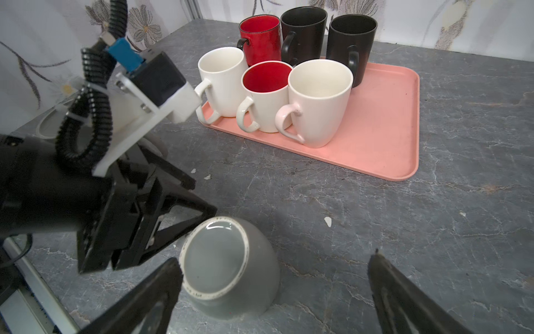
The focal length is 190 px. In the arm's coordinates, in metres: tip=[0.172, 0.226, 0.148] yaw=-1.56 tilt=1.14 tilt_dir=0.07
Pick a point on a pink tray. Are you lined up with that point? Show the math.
Pink tray: pixel (373, 146)
Spot straight below the gripper: (290, 295)
Offset right in the image ≈ 0.142 m
Offset up in the image ≈ 0.179 m
Image right, in the arm's axes = (cos(yaw), sin(yaw)) = (cos(-1.56), sin(-1.56)) = (0.011, -1.000)
Image up, in the arm's axes = (-sin(yaw), cos(yaw)) = (1.000, 0.011)
Move = offset right × image right + offset up × image up = 0.142 × (0.011, -1.000) + 0.179 × (1.000, 0.011) = (0.181, -0.140) m
Goal = tip + move = (0.172, 0.226) + (0.181, -0.140) = (0.353, 0.086) m
Length of the move = √(0.181² + (-0.140)²) = 0.229 m
Lined up (within 0.02 m)? 0.229 ≥ 0.02, so no
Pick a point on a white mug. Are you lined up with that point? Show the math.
White mug: pixel (227, 94)
Spot straight below the gripper: (290, 295)
Offset right in the image ≈ -0.086 m
Offset up in the image ≈ 0.265 m
Image right, in the arm's axes = (cos(yaw), sin(yaw)) = (cos(-1.56), sin(-1.56)) = (0.011, -1.000)
Image up, in the arm's axes = (-sin(yaw), cos(yaw)) = (1.000, 0.011)
Move = offset right × image right + offset up × image up = -0.086 × (0.011, -1.000) + 0.265 × (1.000, 0.011) = (0.264, 0.089) m
Goal = tip + move = (0.172, 0.226) + (0.264, 0.089) = (0.436, 0.315) m
Length of the move = √(0.264² + 0.089²) = 0.279 m
Lined up (within 0.02 m)? 0.279 ≥ 0.02, so no
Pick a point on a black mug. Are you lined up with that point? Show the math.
Black mug: pixel (340, 50)
Spot straight below the gripper: (290, 295)
Offset right in the image ≈ 0.115 m
Offset up in the image ≈ 0.331 m
Image right, in the arm's axes = (cos(yaw), sin(yaw)) = (cos(-1.56), sin(-1.56)) = (0.011, -1.000)
Image up, in the arm's axes = (-sin(yaw), cos(yaw)) = (1.000, 0.011)
Move = offset right × image right + offset up × image up = 0.115 × (0.011, -1.000) + 0.331 × (1.000, 0.011) = (0.332, -0.111) m
Goal = tip + move = (0.172, 0.226) + (0.332, -0.111) = (0.504, 0.115) m
Length of the move = √(0.332² + (-0.111)²) = 0.350 m
Lined up (within 0.02 m)? 0.350 ≥ 0.02, so no
